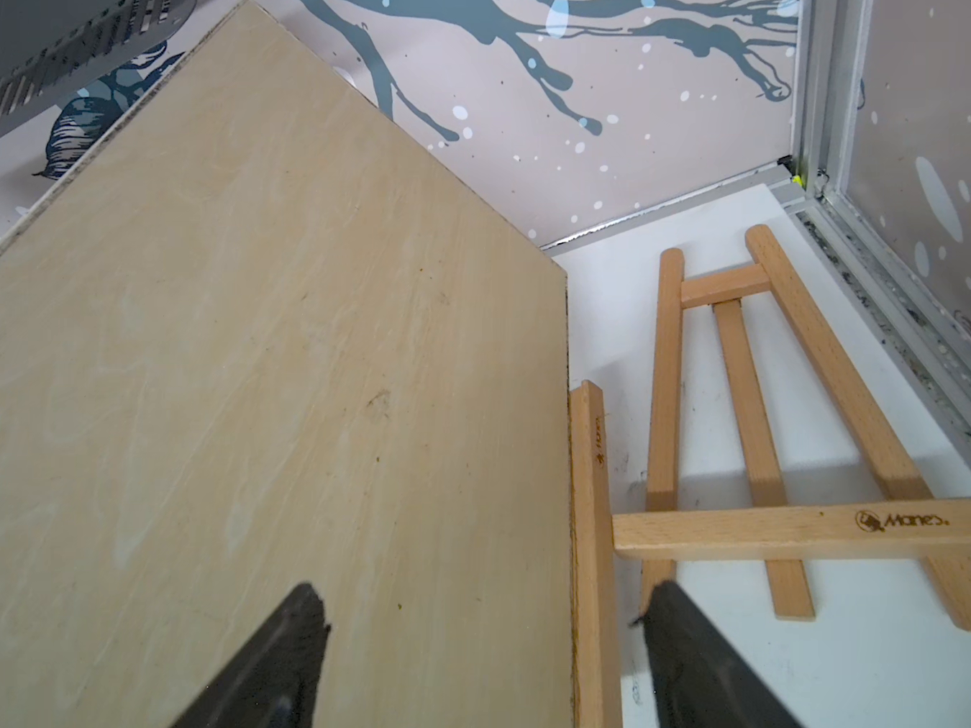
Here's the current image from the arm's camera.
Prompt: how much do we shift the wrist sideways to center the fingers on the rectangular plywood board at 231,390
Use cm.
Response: left: 10.3

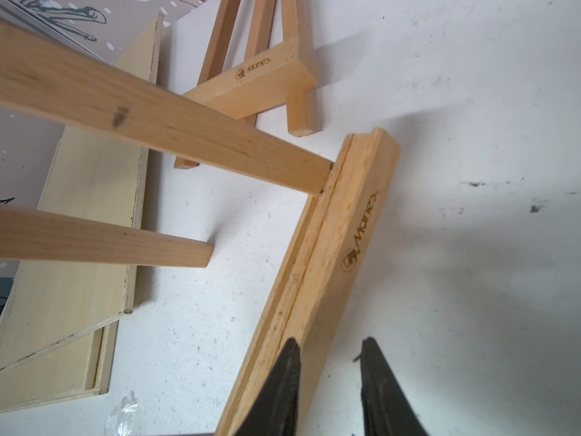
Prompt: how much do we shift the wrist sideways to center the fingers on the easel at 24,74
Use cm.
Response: left: 8.4

